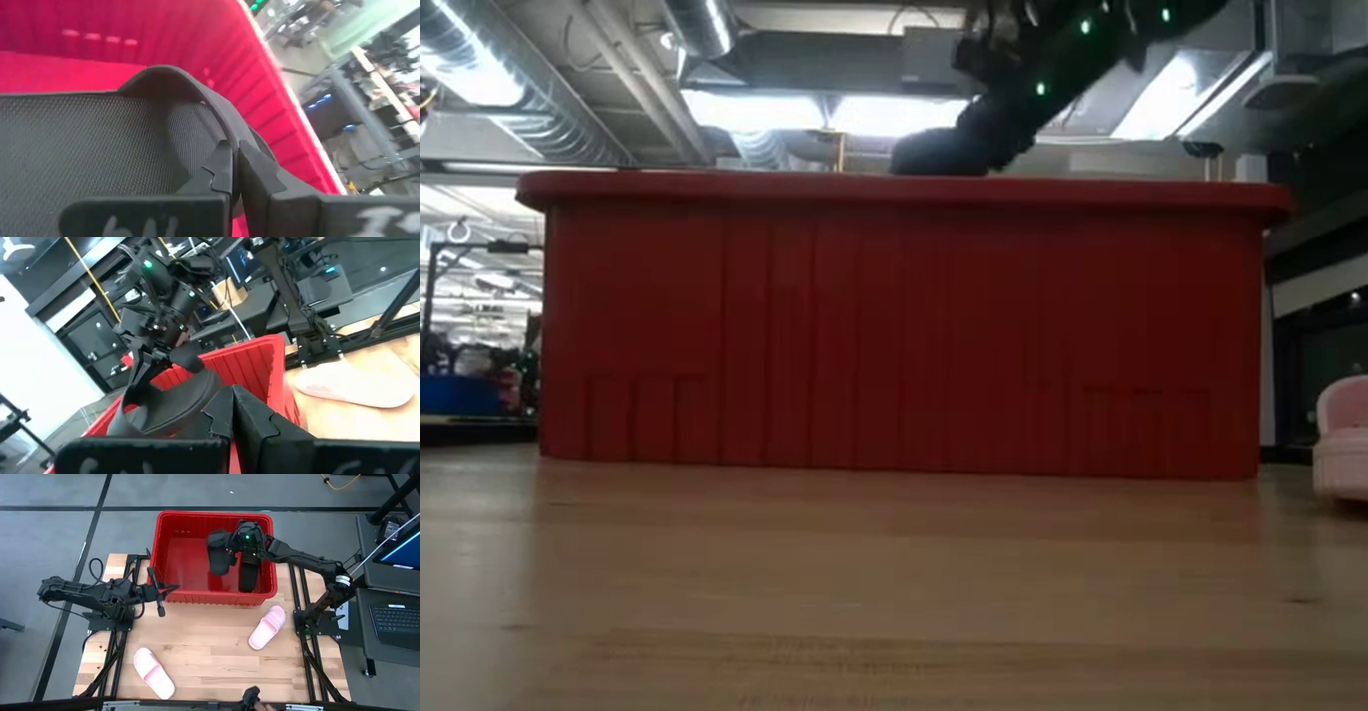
**depth from camera for the surface at x=379, y=181
(A) 147 centimetres
(B) 268 centimetres**
(B) 268 centimetres

**depth from camera for the strap at x=177, y=86
(A) 5 centimetres
(B) 8 centimetres
(C) 15 centimetres
(D) 11 centimetres**
(C) 15 centimetres

**depth from camera for the surface at x=337, y=148
(A) 271 centimetres
(B) 134 centimetres**
(A) 271 centimetres

**depth from camera for the surface at x=94, y=63
(A) 42 centimetres
(B) 29 centimetres**
(A) 42 centimetres

**depth from camera for the surface at x=81, y=80
(A) 39 centimetres
(B) 97 centimetres
(C) 62 centimetres**
(A) 39 centimetres

**depth from camera for the surface at x=225, y=91
(A) 16 centimetres
(B) 43 centimetres
(C) 26 centimetres**
(B) 43 centimetres

**Based on this photo, what's the distance between the surface at x=403, y=103 and the strap at x=177, y=86?
(A) 298 centimetres
(B) 38 centimetres
(C) 75 centimetres
(D) 150 centimetres**
(A) 298 centimetres

**I need the actual distance from the surface at x=81, y=80 to the surface at x=377, y=190, not the on-screen one.
(A) 185 centimetres
(B) 585 centimetres
(C) 104 centimetres
(D) 329 centimetres**
(D) 329 centimetres

